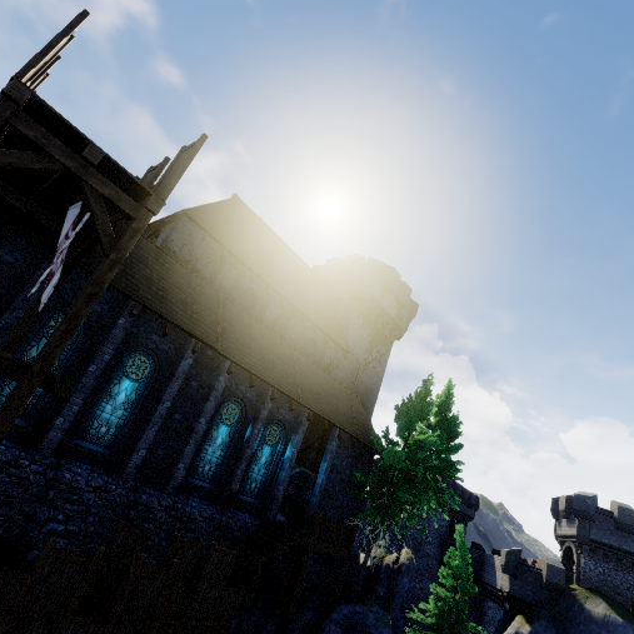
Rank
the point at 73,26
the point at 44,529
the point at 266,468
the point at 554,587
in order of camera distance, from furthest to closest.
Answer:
1. the point at 554,587
2. the point at 266,468
3. the point at 44,529
4. the point at 73,26

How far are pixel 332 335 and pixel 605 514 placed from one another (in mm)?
27034

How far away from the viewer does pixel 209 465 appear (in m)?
18.1

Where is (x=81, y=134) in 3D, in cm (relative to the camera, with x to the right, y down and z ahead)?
(-468, -363, 805)

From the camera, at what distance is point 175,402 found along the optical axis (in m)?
16.9

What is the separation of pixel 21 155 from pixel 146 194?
2311mm

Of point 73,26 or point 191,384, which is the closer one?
point 73,26

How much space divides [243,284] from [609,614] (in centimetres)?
3377

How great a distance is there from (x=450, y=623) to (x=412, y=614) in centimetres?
293

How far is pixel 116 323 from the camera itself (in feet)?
49.2

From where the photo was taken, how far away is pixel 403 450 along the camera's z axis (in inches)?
949

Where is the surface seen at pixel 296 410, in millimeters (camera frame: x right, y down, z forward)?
(-1073, 5187, 22090)

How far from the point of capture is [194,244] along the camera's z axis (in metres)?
21.2

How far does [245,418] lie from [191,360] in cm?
429

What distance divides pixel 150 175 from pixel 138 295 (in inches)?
221

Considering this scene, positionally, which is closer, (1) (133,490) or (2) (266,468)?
(1) (133,490)

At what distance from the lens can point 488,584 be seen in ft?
127

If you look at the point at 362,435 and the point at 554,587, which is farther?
the point at 554,587

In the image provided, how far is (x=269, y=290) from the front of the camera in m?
24.0

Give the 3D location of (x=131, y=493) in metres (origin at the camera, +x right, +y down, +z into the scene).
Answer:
(-6.89, 6.60, 15.09)

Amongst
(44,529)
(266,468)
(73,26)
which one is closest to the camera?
(73,26)

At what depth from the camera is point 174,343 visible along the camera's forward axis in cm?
1698

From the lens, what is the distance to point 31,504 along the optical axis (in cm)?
1270
